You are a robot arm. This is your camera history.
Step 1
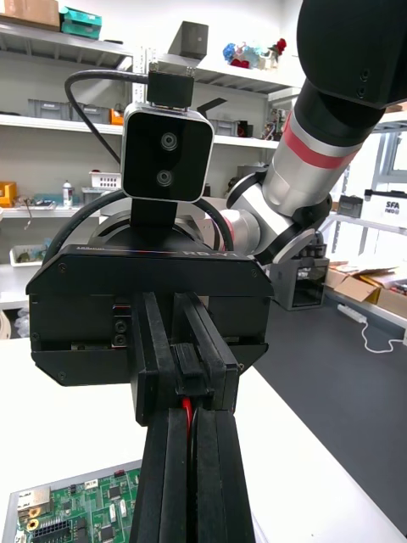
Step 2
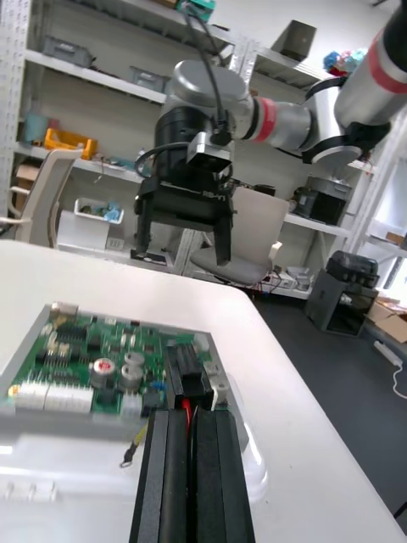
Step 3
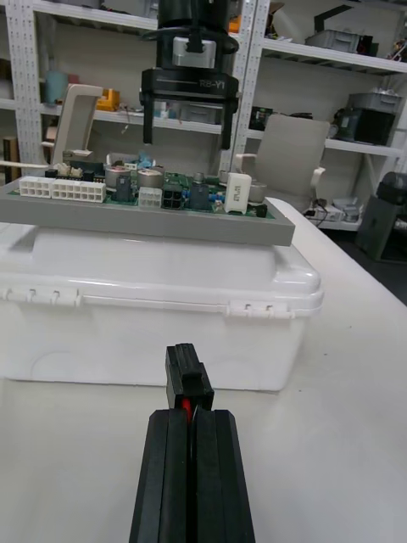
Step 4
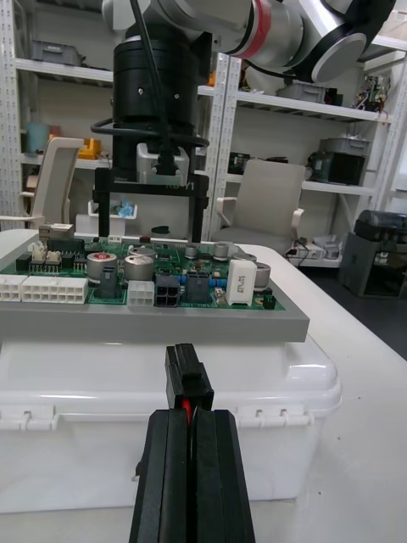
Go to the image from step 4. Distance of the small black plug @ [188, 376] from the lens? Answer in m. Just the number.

0.11

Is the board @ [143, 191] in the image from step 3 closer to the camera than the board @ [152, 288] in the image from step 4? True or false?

false

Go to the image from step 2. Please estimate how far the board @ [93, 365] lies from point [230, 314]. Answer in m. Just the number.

0.64

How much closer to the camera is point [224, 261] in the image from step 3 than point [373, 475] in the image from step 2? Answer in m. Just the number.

1.27

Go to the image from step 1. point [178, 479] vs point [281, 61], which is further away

point [281, 61]

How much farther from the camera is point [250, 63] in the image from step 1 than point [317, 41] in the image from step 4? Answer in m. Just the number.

2.20

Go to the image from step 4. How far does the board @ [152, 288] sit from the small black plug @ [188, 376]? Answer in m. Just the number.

0.08

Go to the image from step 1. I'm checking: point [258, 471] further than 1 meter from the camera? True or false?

false

